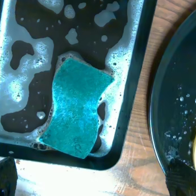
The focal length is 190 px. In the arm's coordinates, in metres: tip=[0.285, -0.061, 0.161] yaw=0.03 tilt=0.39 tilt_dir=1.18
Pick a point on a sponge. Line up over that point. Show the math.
Sponge: pixel (78, 108)
Where the gripper would land: (72, 117)
Error right in the image ~ 0.006 m
Error up in the image ~ 0.012 m
Image right, in the arm's axes = (cos(yaw), sin(yaw)) = (cos(0.03), sin(0.03)) = (1.000, 0.030)
Image up, in the arm's axes = (-sin(yaw), cos(yaw)) = (-0.030, 1.000)
Move = error right * image right + error up * image up = 0.006 * (1.000, 0.030) + 0.012 * (-0.030, 1.000) = (0.006, 0.012) m
Target = tip + move = (0.285, -0.061) + (0.006, 0.012) = (0.291, -0.049) m
Distance to move = sqrt(0.006**2 + 0.012**2) = 0.013 m
Lined up before the move (within 0.02 m)? 0.013 < 0.02, so yes
